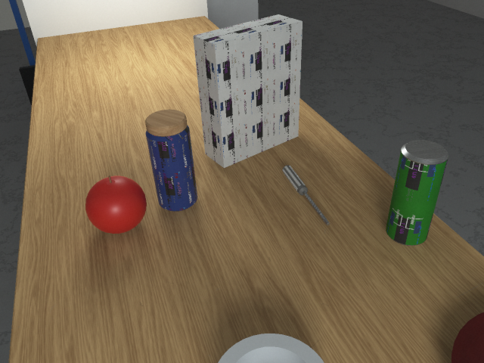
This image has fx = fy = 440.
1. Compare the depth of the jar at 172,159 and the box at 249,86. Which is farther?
box
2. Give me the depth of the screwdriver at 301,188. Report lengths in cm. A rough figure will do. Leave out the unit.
67
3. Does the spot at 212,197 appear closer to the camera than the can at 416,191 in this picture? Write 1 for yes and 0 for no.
0
